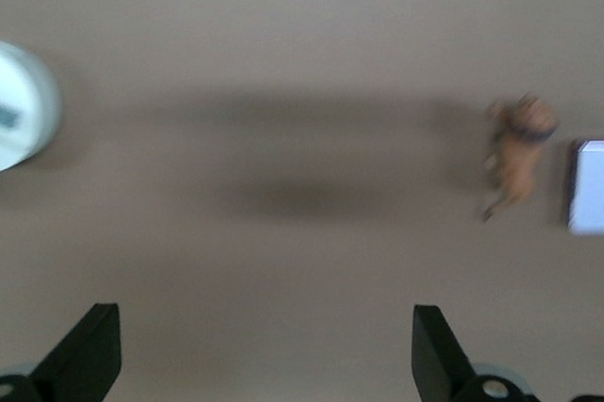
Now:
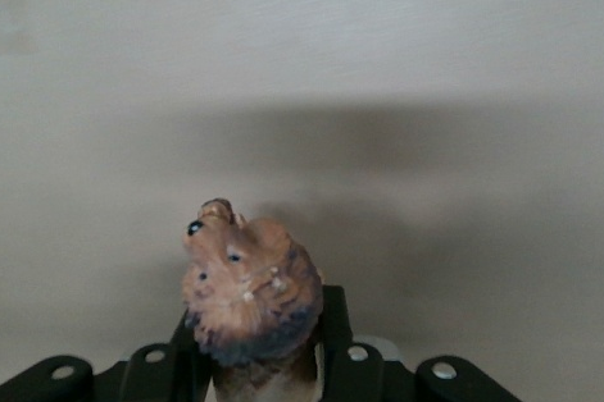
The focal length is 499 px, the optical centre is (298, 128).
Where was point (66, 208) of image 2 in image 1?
[146, 52]
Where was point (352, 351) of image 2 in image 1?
on the gripper
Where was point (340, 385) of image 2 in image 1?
on the gripper
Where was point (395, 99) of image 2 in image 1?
[307, 8]
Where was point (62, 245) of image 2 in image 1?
[143, 71]
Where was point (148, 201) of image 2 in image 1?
[188, 51]
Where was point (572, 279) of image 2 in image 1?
[379, 95]
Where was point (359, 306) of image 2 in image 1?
[286, 105]
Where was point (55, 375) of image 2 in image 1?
on the gripper
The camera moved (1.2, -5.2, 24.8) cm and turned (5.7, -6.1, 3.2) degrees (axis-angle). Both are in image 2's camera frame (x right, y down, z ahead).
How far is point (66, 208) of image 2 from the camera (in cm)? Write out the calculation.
In image 1: (146, 52)
Lens distortion: small
Without the rotation = (146, 52) rotated by (-5.7, 6.1, -3.2) degrees = (201, 110)
Disparity in x = 201 − 66 = 135 px
Pixels from centre = 201 − 298 = -97 px
Depth = (focal length × move right − pixels from centre × move ahead) ÷ disparity = (499 × 1.2 − (-97) × 24.8) ÷ 135 = (598.8 − (-2405.6)) ÷ 135 = 3004.4 ÷ 135 = 22.3 cm
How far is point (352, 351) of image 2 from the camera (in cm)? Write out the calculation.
In image 1: it moves with the camera, so can't triangulate
Depth by eye ≈ 11.7 cm
